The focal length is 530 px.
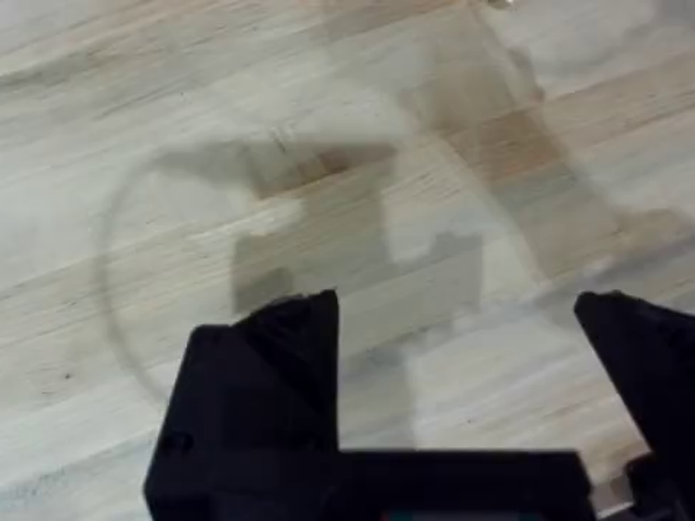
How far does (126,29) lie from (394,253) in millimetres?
252

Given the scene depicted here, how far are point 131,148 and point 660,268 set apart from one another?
43.5 centimetres

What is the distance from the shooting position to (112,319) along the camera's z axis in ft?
1.273

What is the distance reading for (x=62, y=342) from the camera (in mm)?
384

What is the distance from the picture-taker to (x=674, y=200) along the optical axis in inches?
17.51

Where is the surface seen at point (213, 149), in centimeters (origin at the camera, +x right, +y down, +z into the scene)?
(-9.8, -8.1, 38.7)

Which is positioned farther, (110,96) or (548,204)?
(548,204)

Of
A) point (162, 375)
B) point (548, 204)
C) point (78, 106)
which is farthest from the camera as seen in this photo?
point (548, 204)

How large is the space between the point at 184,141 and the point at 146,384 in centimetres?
18.4

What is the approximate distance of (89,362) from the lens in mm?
389

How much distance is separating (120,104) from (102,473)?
276mm

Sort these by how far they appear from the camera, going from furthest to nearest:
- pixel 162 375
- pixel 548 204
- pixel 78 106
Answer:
pixel 548 204 → pixel 162 375 → pixel 78 106

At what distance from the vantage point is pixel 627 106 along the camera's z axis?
0.431 metres

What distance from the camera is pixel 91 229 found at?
380 mm

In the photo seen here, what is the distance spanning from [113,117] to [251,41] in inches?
4.44

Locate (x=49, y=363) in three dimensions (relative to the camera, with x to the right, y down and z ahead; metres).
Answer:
(-0.220, 0.076, 0.385)

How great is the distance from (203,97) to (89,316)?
7.13 inches

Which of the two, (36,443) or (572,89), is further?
(572,89)

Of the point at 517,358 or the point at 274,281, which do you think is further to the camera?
the point at 517,358

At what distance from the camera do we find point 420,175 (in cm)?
41.1

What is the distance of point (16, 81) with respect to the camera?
36.3 cm

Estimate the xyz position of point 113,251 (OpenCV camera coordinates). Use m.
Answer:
(-0.171, -0.007, 0.383)

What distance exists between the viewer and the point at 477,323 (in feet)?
1.412
